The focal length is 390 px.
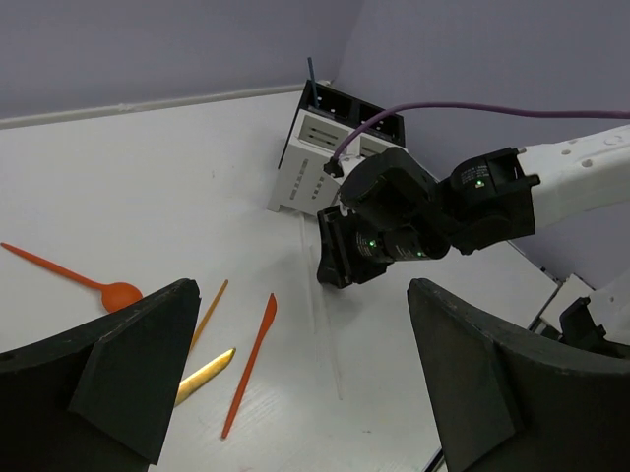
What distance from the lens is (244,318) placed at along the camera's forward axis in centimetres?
47.6

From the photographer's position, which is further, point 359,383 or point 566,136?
point 566,136

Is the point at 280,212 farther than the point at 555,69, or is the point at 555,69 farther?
the point at 555,69

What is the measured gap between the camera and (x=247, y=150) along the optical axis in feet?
2.302

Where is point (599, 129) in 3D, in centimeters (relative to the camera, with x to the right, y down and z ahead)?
(48.7, -19.4, 65.7)

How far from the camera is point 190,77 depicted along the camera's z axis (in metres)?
0.749

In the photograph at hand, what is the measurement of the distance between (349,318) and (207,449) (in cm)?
24.0

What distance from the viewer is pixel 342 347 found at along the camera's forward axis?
494 mm

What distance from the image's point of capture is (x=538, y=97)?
2.315ft

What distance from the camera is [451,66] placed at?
80.0cm

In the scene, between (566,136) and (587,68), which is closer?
(587,68)

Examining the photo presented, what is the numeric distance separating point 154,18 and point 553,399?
749 millimetres

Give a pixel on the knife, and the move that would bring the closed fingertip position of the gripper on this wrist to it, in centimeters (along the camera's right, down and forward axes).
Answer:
(251, 359), offset (-7.0, 11.9, 29.3)

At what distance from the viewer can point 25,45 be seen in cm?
54.0

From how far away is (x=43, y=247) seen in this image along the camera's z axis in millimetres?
451

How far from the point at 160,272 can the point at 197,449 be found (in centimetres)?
21.3

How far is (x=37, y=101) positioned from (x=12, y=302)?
0.370 meters

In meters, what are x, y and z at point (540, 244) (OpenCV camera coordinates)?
(0.466, 0.006, 0.799)
